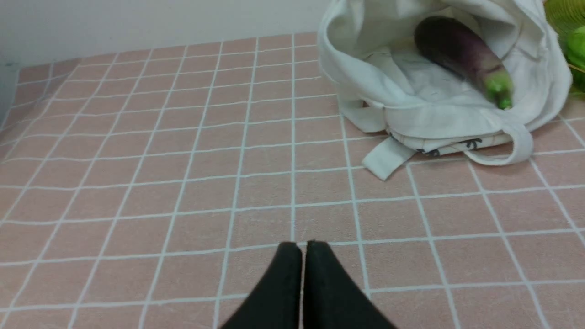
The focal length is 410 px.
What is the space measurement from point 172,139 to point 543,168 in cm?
32.0

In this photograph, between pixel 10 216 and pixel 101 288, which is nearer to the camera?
pixel 101 288

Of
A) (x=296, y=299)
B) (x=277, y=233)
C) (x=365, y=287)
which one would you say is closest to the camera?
(x=296, y=299)

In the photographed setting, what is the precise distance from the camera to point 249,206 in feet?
1.05

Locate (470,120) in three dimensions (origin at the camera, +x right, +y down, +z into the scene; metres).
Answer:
(0.129, -0.036, 0.304)

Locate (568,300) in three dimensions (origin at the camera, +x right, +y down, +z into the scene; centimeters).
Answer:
(15.6, 7.5, 23.6)

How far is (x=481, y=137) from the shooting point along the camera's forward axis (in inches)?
12.26

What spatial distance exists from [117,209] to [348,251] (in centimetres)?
18.8

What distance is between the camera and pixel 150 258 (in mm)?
291

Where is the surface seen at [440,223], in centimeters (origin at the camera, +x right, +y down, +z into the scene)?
(10.1, 3.8, 28.7)

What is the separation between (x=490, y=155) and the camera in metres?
0.33

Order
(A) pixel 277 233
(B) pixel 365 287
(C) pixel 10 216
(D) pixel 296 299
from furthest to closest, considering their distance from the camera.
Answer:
(C) pixel 10 216, (A) pixel 277 233, (B) pixel 365 287, (D) pixel 296 299

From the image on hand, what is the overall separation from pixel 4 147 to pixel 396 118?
0.39m

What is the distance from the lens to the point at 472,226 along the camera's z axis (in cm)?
28.2

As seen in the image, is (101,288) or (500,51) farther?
(500,51)

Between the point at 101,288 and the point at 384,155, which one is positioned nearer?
the point at 101,288

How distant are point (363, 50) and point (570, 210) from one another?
0.741ft

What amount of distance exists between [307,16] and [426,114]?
30.9 centimetres

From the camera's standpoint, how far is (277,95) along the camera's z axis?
0.44m

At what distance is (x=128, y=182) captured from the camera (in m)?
0.36

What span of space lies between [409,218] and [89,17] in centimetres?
47.7

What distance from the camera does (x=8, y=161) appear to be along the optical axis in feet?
1.31

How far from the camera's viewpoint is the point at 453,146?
0.32 meters
